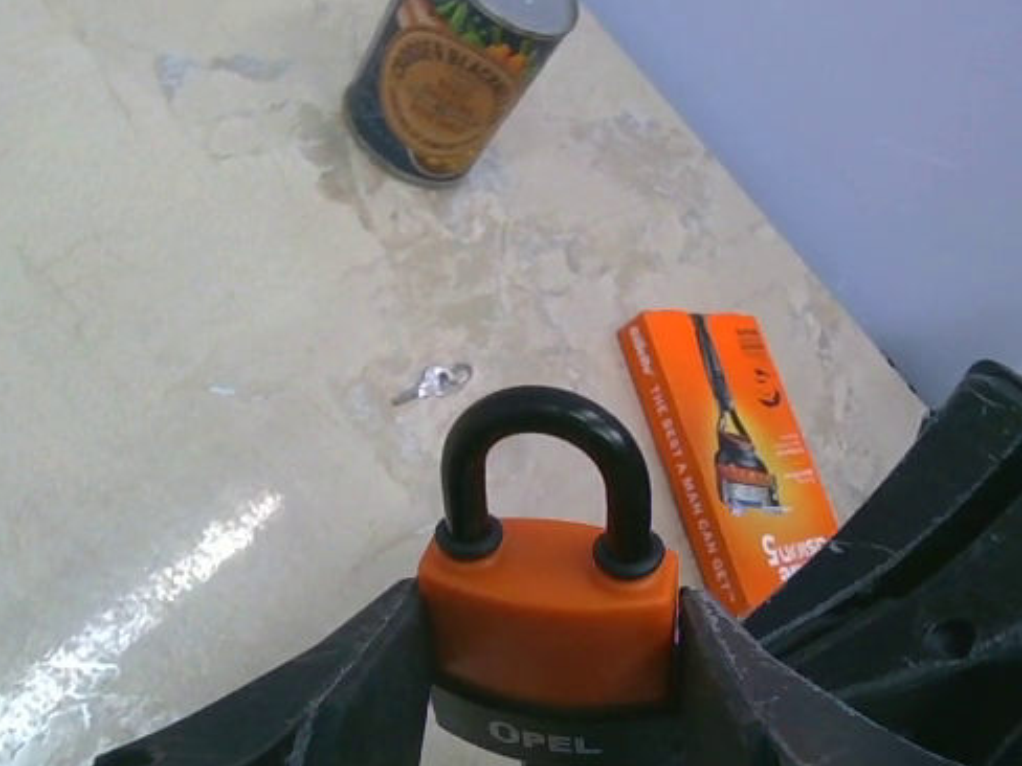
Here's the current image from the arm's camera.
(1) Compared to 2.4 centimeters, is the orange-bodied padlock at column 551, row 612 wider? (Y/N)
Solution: Y
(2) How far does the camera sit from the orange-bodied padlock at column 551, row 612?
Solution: about 5.0 inches
